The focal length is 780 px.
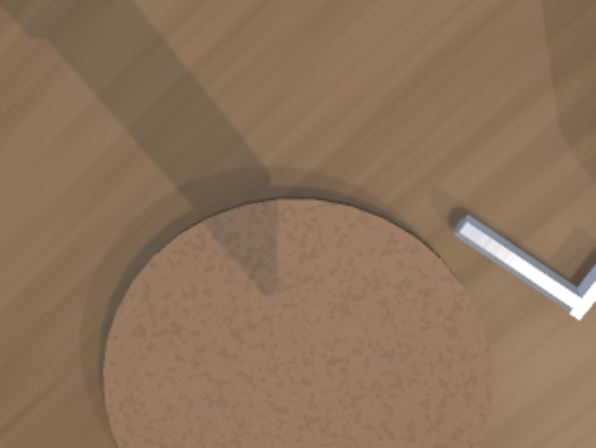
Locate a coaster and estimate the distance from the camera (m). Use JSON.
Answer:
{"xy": [297, 377], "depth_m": 0.169}

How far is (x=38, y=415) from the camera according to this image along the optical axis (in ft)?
0.58

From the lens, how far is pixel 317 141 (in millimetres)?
163

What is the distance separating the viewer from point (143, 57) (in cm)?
16.1

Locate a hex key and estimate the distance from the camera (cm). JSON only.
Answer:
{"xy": [536, 270], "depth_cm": 16.2}

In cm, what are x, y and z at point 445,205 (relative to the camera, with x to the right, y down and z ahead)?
(3.1, -0.4, 16.5)

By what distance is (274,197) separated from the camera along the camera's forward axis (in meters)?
0.17

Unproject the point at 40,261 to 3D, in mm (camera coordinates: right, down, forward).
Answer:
(-56, 8, 170)

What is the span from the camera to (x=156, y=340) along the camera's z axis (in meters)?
0.17

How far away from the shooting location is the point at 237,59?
160 millimetres

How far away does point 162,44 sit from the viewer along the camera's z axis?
0.16 metres

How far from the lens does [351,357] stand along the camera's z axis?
0.551 ft
